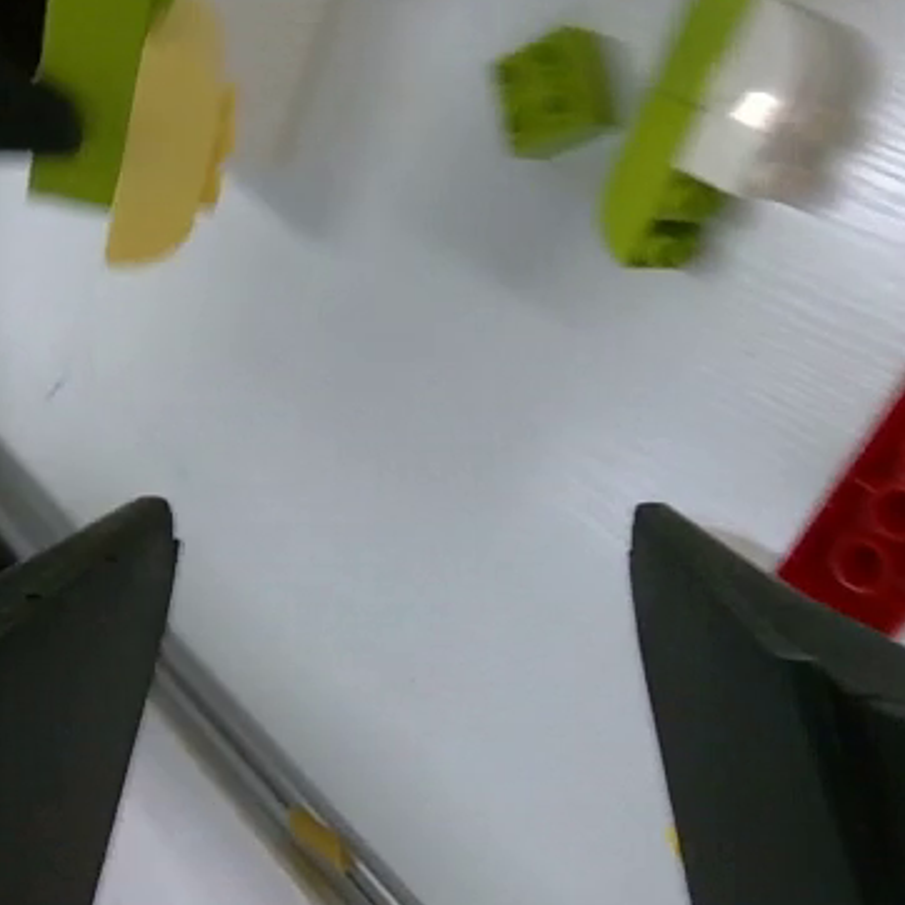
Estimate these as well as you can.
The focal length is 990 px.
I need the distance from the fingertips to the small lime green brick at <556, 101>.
Close to 19 cm.
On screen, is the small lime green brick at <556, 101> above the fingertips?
Yes.
